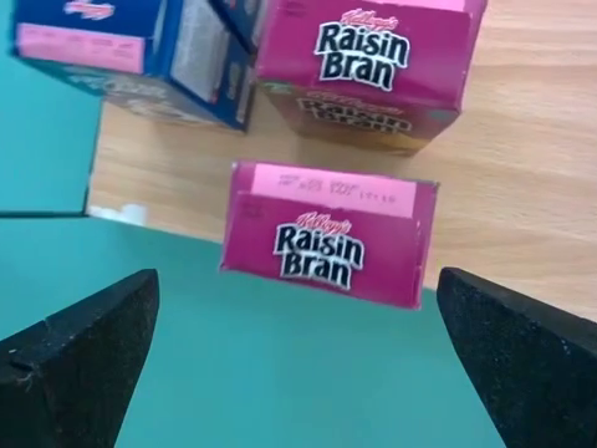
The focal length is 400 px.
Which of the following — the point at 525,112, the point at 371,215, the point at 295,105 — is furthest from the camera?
the point at 525,112

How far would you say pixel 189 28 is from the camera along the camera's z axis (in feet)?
0.515

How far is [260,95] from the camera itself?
0.864 ft

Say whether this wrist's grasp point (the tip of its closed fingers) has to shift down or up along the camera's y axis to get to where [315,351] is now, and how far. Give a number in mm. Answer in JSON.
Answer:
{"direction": "down", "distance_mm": 79}

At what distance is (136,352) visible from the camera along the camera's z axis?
8.9cm

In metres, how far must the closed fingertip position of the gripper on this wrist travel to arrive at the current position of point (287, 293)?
0.206

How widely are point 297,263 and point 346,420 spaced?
21.9 centimetres

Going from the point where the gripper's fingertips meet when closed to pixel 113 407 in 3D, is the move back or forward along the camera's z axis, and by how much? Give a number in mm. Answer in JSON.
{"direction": "back", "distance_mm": 30}

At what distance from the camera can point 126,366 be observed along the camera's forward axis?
85mm

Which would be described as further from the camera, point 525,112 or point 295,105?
point 525,112

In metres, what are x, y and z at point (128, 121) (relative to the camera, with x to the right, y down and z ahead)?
(-0.120, -0.073, 0.278)

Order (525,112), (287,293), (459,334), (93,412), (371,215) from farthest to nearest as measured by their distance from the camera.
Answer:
(287,293), (525,112), (371,215), (459,334), (93,412)

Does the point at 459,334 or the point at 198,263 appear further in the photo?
the point at 198,263

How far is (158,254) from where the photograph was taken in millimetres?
326

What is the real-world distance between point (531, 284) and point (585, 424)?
0.203 m

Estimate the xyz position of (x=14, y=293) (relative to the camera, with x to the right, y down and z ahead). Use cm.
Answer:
(-25.7, 6.3, 34.6)

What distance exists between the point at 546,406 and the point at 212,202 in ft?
0.743

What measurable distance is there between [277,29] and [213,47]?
0.054 m

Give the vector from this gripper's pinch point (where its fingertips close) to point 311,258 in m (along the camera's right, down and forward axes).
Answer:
(0.002, -0.006, 0.030)

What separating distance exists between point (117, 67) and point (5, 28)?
0.295 meters

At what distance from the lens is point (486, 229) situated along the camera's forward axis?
0.251 meters

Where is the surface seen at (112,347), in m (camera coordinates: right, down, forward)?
(-0.037, 0.025, 0.078)

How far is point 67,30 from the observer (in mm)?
149

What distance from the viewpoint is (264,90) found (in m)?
0.156

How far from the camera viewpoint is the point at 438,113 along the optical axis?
0.143 metres

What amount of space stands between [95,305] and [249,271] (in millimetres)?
68

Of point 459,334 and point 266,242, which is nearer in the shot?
point 459,334
